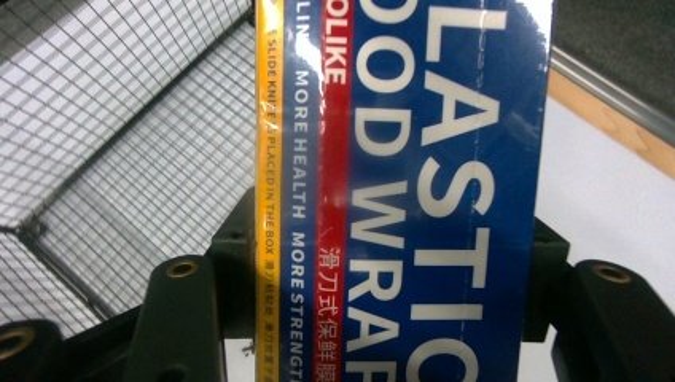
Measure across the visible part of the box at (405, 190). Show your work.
True size ≈ 5.1 cm
Endpoints: (257, 190), (534, 190)
Size in pixels = 534 − 257 = 277 px
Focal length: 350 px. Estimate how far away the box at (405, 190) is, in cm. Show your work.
Distance from the camera = focal length × true size / size in pixels = 350 × 5.1 / 277 = 6.4 cm
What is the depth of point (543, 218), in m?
0.33
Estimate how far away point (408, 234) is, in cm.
6.3
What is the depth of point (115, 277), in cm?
30.4
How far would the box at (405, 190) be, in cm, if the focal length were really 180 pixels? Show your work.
Distance from the camera = focal length × true size / size in pixels = 180 × 5.1 / 277 = 3.3 cm
